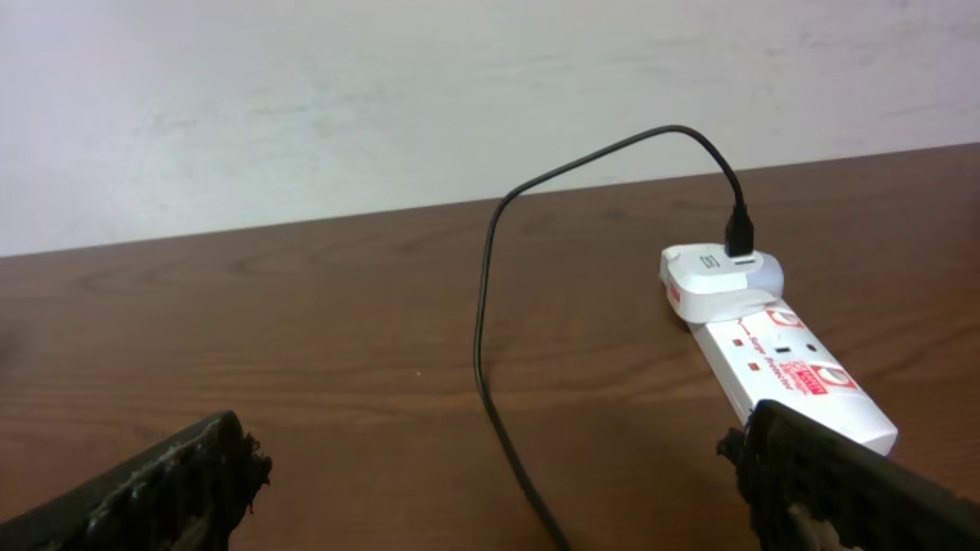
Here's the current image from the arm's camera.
right or left: to end up in the horizontal centre of the frame, which way does the black plug move?
left
Does shifting the gripper leftward increase its distance from the white adapter block at (770, 360)? True or false?
True
which way does the black plug move in the image to get to the white adapter block at (770, 360), up or down?
down
